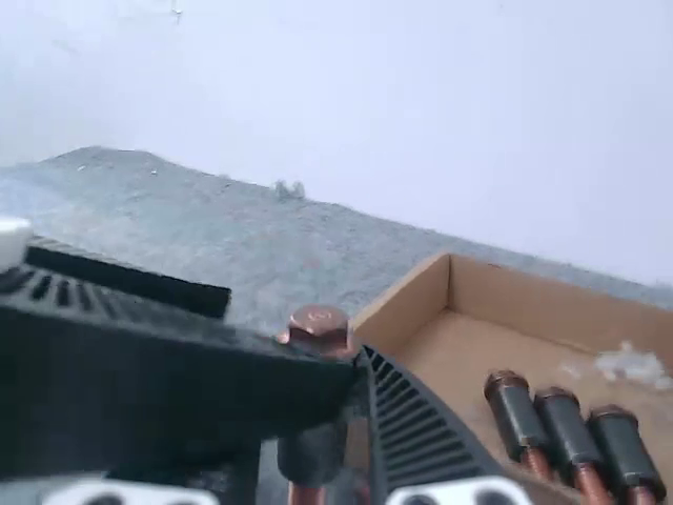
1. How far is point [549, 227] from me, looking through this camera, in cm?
about 38.3cm
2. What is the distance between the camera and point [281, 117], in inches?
about 19.2in
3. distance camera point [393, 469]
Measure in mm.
about 80mm
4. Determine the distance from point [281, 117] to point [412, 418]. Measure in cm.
about 43.9cm
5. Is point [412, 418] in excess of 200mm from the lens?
no
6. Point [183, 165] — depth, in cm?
about 58.8cm
